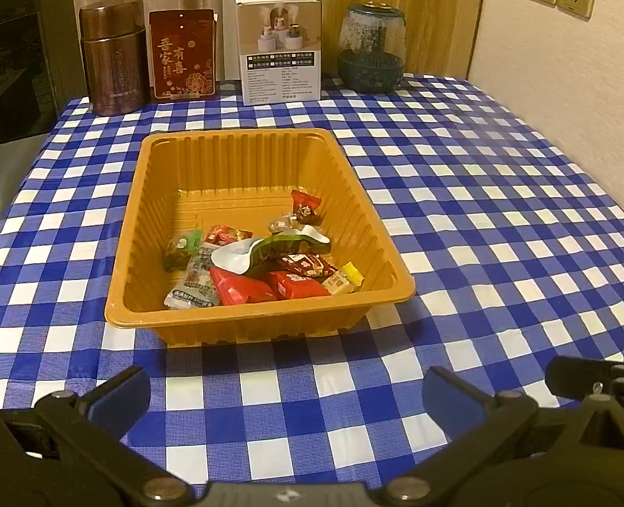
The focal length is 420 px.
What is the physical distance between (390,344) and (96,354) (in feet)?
0.772

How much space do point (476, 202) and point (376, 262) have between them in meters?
0.231

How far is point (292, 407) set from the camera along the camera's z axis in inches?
10.90

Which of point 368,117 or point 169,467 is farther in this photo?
point 368,117

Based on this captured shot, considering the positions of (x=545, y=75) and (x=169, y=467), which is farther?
(x=545, y=75)

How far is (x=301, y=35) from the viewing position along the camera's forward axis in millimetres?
596

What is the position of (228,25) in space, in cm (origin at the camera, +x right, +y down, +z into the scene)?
(-16.3, -46.7, 74.3)

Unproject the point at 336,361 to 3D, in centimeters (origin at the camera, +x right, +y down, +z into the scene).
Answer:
(1.9, 8.2, 30.8)

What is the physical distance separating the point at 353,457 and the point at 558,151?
628 millimetres

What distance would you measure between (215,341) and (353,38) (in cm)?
59.0

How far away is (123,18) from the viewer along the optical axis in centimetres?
53.2

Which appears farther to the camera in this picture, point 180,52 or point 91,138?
point 180,52

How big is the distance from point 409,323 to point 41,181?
47.9cm

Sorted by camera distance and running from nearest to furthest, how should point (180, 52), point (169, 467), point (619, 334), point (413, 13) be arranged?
point (169, 467) → point (619, 334) → point (180, 52) → point (413, 13)

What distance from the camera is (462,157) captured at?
1.873 ft

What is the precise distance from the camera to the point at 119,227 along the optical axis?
0.404m

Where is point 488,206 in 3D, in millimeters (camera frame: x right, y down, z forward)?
(219, -60, 480)

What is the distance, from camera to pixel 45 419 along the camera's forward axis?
0.071 m

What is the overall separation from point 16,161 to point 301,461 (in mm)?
929

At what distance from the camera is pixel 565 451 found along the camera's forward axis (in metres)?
0.062

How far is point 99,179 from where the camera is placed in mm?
472

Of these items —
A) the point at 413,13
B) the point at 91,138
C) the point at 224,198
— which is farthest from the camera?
the point at 413,13

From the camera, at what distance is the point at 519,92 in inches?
28.00
